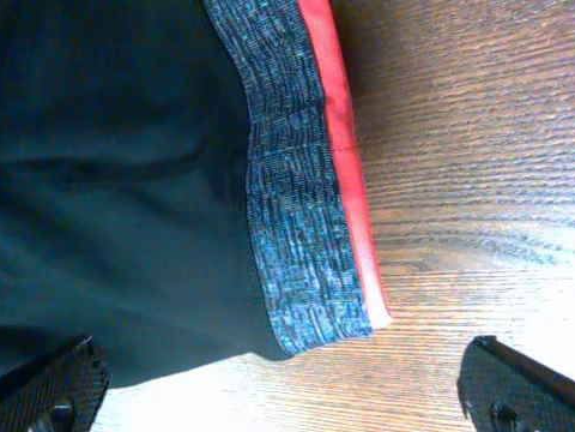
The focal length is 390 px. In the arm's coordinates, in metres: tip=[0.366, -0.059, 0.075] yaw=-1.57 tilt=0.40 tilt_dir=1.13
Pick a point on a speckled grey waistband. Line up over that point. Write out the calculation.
Speckled grey waistband: pixel (297, 220)
Spot straight below the gripper: (328, 283)
Offset right in the picture ≈ -0.012 m
Offset up in the picture ≈ 0.021 m
Picture right, in the arm's axes = (cos(yaw), sin(yaw)) = (cos(-1.57), sin(-1.57)) = (0.001, -1.000)
Picture up, in the arm's axes = (-sin(yaw), cos(yaw)) = (1.000, 0.001)
Move = offset right * picture right + offset up * picture up = -0.012 * (0.001, -1.000) + 0.021 * (1.000, 0.001) = (0.021, 0.012) m
New position = tip + move = (0.366, -0.059) + (0.021, 0.012) = (0.387, -0.047) m
Length of the move = sqrt(0.021^2 + 0.012^2) = 0.024 m
Lined up before the move (within 0.02 m)? 0.024 >= 0.02, so no
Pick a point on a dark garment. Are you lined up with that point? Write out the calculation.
Dark garment: pixel (78, 190)
Spot straight below the gripper: (328, 283)
Offset right in the picture ≈ -0.122 m
Offset up in the picture ≈ 0.022 m
Picture right, in the arm's axes = (cos(yaw), sin(yaw)) = (cos(-1.57), sin(-1.57)) = (0.001, -1.000)
Picture up, in the arm's axes = (-sin(yaw), cos(yaw)) = (1.000, 0.001)
Move = offset right * picture right + offset up * picture up = -0.122 * (0.001, -1.000) + 0.022 * (1.000, 0.001) = (0.022, 0.122) m
New position = tip + move = (0.366, -0.059) + (0.022, 0.122) = (0.388, 0.063) m
Length of the move = sqrt(0.022^2 + 0.122^2) = 0.124 m
Lined up (within 0.02 m)? 0.124 >= 0.02, so no
